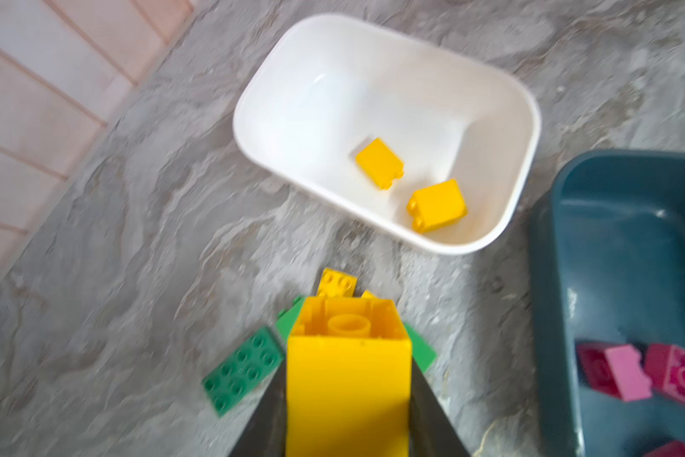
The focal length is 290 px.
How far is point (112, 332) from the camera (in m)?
0.273
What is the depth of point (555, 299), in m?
0.198
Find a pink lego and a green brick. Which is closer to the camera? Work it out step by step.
Pink lego: pixel (611, 363), depth ≈ 20.4 cm
Green brick: pixel (255, 359), depth ≈ 23.9 cm
Comparison: 20.4 < 23.9
Answer: pink lego
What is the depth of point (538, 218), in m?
0.237
